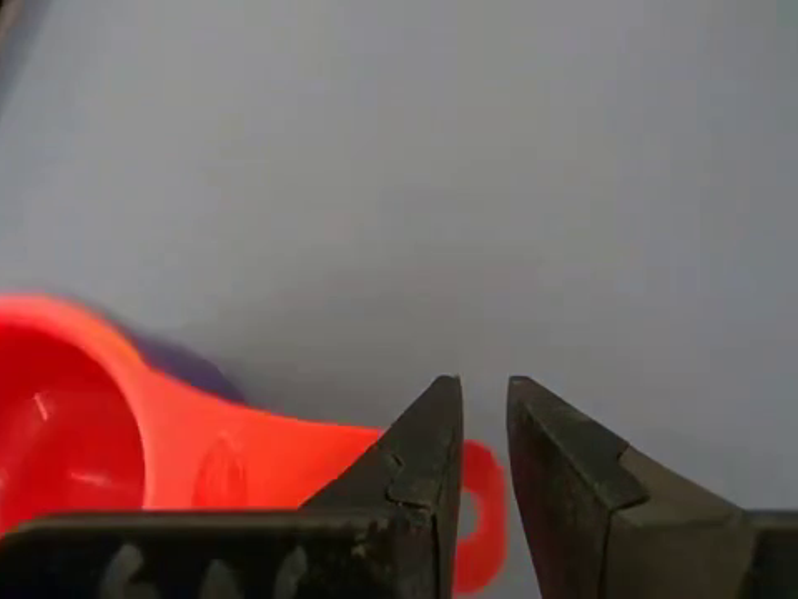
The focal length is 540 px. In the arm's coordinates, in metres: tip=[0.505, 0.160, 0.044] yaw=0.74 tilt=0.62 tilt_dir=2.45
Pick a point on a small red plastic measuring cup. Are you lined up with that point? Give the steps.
Small red plastic measuring cup: at (24, 440)
Spot straight below the gripper: (487, 412)
Error right in the picture ≈ -0.125 m
Error up in the picture ≈ -0.008 m
Picture right, in the arm's axes = (cos(yaw), sin(yaw)) = (cos(0.74), sin(0.74)) = (0.738, 0.674)
Picture up, in the arm's axes = (-sin(yaw), cos(yaw)) = (-0.674, 0.738)
Move = error right · picture right + error up · picture up = -0.125 · (0.738, 0.674) + (-0.008) · (-0.674, 0.738) = (-0.087, -0.090) m
New position = tip + move = (0.505, 0.160) + (-0.087, -0.090) = (0.418, 0.070) m
Length of the move = √((-0.087)² + (-0.090)²) = 0.125 m
Lined up (within 0.02 m)? 0.125 ≥ 0.02, so no
